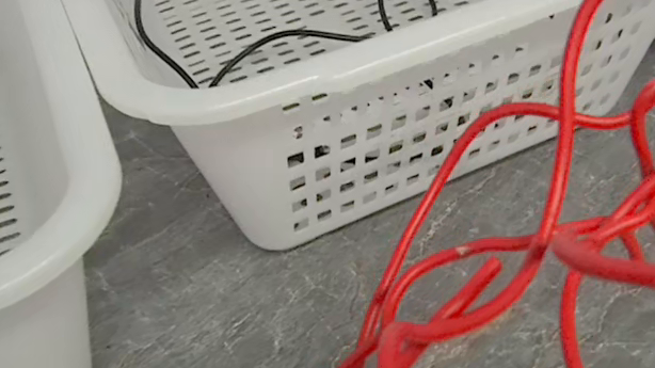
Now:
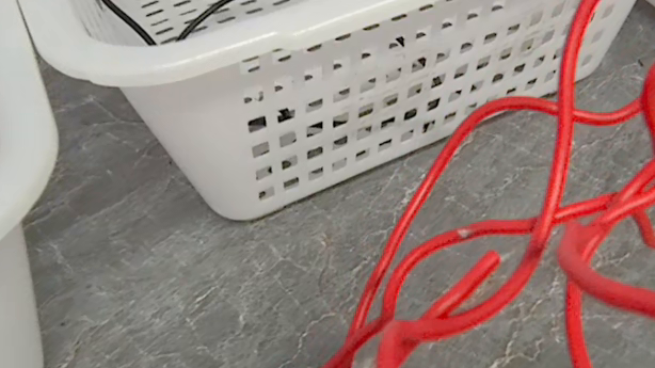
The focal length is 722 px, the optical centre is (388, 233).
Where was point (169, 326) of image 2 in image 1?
[208, 350]
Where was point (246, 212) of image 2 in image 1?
[281, 243]
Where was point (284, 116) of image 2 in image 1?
[319, 152]
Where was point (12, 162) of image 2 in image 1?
[82, 194]
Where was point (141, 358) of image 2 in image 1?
out of view
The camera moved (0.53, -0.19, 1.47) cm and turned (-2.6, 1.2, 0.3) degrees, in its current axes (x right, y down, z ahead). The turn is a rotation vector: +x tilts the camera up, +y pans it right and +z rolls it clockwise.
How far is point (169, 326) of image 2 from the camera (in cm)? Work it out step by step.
Match in image 1: (208, 350)
Lens distortion: small, but non-square pixels can throw off triangulation
Depth by eye: about 26.7 cm
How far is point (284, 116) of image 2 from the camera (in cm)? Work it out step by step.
Match in image 1: (319, 152)
Lens distortion: small, but non-square pixels can throw off triangulation
Depth by eye: about 24.9 cm
